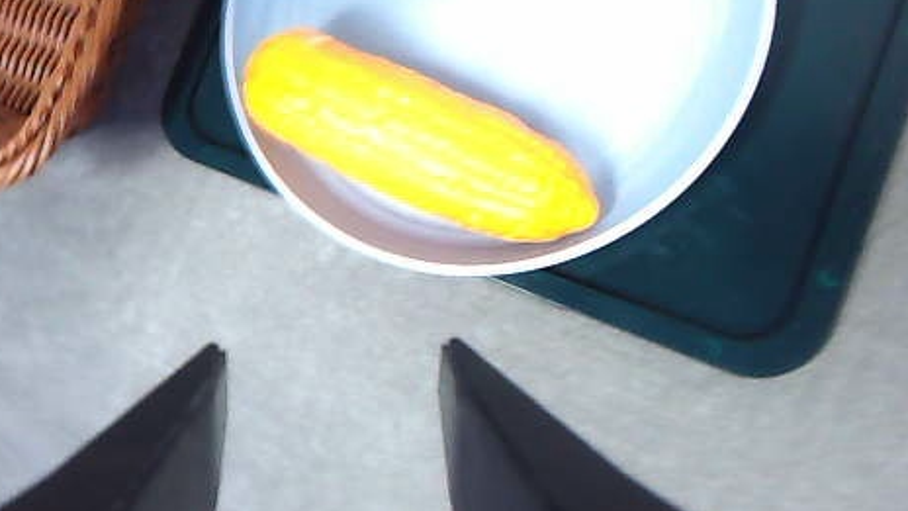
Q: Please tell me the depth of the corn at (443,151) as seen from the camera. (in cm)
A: About 29.6 centimeters.
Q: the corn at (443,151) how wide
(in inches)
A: roughly 1.6 inches
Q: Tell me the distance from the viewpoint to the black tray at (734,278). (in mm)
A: Estimated at 295 millimeters.
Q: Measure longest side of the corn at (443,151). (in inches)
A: Around 5.3 inches, longest side.
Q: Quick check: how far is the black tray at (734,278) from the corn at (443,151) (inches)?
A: 4.2 inches
